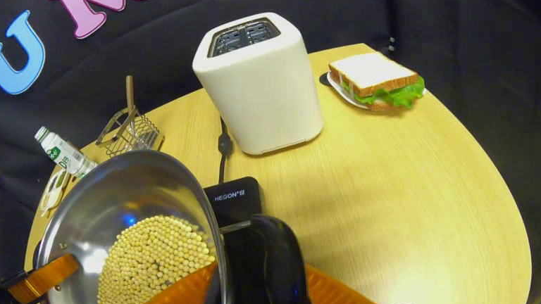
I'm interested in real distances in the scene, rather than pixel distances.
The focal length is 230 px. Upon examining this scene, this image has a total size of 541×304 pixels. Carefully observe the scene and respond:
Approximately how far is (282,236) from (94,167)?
0.55 m

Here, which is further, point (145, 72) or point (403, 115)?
point (145, 72)

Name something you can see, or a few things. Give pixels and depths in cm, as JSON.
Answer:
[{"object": "pot", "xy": [133, 189], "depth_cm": 21.4}, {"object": "sandwich", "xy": [376, 80], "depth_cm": 28.2}, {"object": "white toaster", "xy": [260, 84], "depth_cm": 22.6}, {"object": "black induction cooktop", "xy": [233, 200], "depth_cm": 22.2}]

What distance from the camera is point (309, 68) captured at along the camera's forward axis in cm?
23.3

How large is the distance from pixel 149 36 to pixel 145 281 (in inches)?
26.45

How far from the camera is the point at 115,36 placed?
18.24 inches

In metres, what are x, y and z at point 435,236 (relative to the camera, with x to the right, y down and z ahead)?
(0.171, 0.091, 0.169)

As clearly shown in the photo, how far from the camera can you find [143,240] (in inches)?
8.03

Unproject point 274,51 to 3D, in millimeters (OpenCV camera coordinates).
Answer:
(5, -112, 201)

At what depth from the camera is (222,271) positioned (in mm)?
99

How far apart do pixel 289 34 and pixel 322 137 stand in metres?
0.16

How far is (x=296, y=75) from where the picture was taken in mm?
227

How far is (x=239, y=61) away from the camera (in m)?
0.20

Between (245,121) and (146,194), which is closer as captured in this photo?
(146,194)

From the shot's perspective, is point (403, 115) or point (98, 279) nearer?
point (98, 279)

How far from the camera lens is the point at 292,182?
0.887ft

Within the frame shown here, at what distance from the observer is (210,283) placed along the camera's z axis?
0.317 feet

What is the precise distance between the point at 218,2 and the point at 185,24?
0.12 metres
